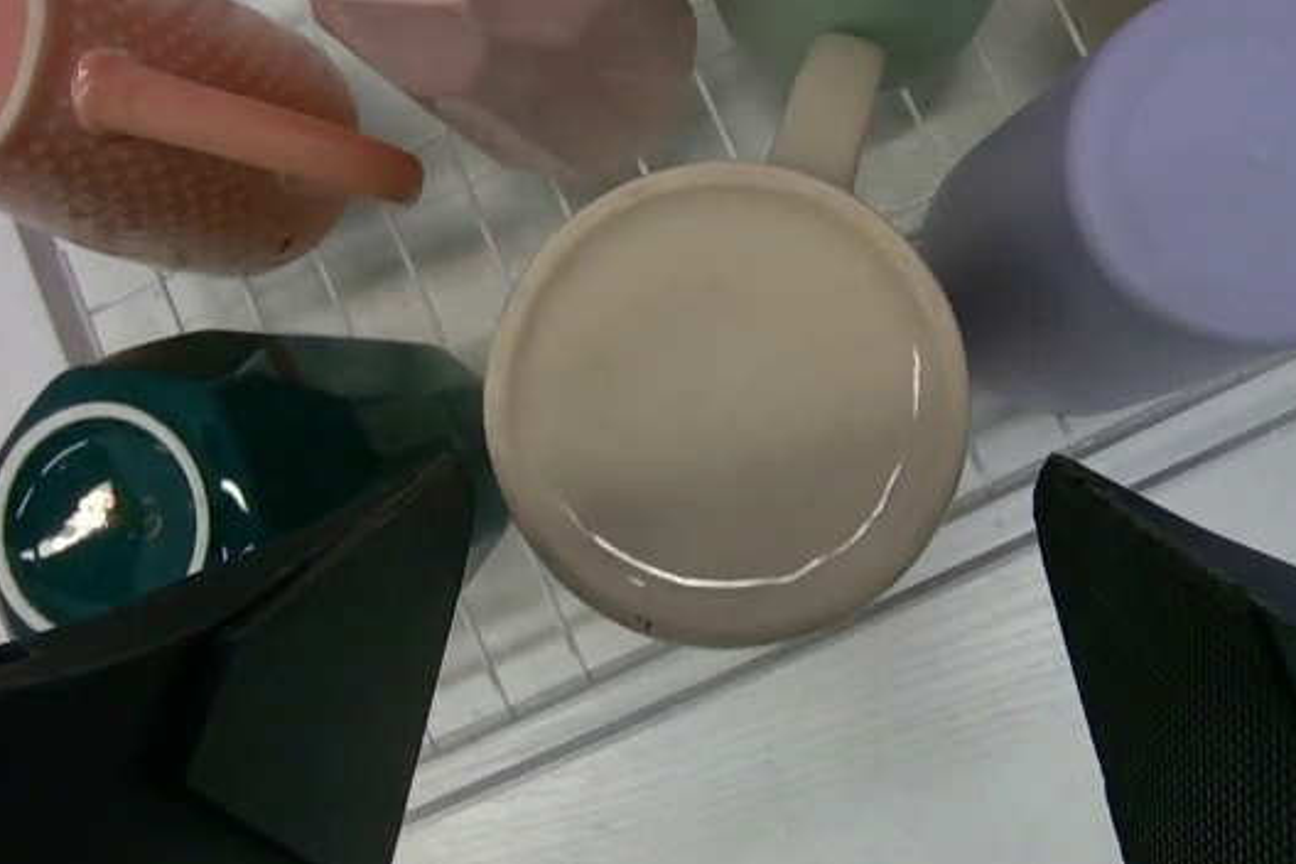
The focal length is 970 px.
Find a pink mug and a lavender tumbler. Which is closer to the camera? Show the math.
Pink mug: at (138, 116), depth ≈ 20.9 cm
Lavender tumbler: at (1230, 190), depth ≈ 15.0 cm
Compare the depths: 15.0 < 20.9
Closer to the camera: lavender tumbler
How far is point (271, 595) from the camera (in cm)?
9.1
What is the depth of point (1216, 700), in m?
0.09
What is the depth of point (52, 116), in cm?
20.1
